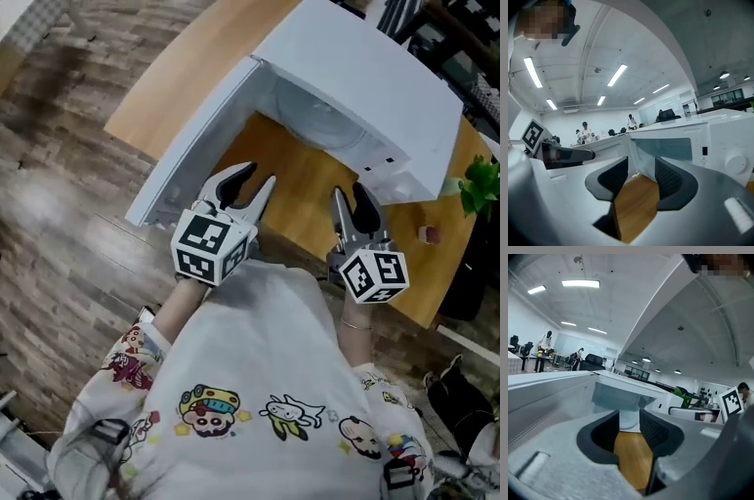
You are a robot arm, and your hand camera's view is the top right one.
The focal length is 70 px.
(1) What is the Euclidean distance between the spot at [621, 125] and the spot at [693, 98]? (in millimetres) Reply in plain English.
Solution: Measured in 3D, the distance from the spot at [621, 125] to the spot at [693, 98] is 5510 millimetres.
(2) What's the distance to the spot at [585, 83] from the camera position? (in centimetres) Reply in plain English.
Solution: The distance between the lens and the spot at [585, 83] is 301.7 centimetres.
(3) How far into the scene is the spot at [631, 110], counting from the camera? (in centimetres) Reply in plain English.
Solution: In camera coordinates, the spot at [631, 110] has a depth of 628.8 centimetres.
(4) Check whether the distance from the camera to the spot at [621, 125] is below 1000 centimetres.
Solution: Yes.
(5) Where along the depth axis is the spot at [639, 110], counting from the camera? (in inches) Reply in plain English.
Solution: Along the camera's viewing axis, the spot at [639, 110] is 245.4 inches out.
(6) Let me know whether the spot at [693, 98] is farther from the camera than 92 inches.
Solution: Yes.
